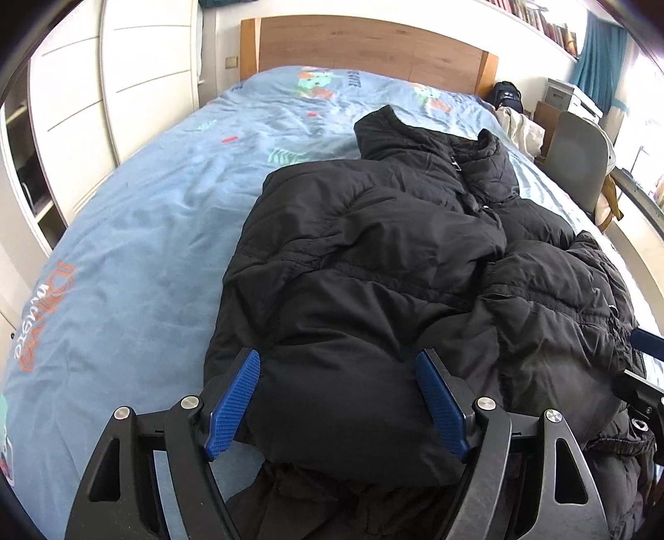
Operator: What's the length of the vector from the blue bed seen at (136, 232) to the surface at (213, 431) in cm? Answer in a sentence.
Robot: That's roughly 35.1 centimeters.
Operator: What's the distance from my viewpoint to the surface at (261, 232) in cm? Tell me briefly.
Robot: 17.8 centimeters, roughly.
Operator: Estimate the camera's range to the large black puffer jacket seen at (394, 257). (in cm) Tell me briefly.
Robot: 14.6 centimeters, roughly.
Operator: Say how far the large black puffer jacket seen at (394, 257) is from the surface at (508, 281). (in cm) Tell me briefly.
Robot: Roughly 7.3 centimeters.
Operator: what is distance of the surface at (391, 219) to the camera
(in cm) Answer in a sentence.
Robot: The depth is 15.6 centimeters.
